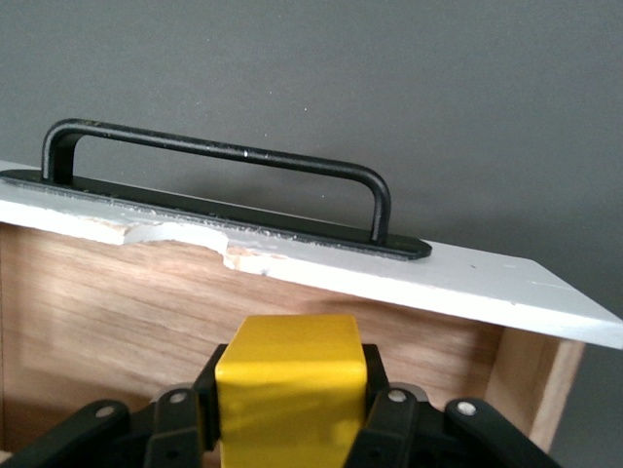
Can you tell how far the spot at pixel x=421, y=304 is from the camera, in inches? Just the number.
5.1

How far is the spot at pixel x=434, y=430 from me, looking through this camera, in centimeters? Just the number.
10.6

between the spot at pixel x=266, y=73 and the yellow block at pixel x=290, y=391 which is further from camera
spot at pixel x=266, y=73

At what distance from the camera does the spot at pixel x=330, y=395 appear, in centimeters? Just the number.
11.8

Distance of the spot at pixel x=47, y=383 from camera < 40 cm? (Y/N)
Y.

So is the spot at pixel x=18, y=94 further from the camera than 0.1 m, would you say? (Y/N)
Y.

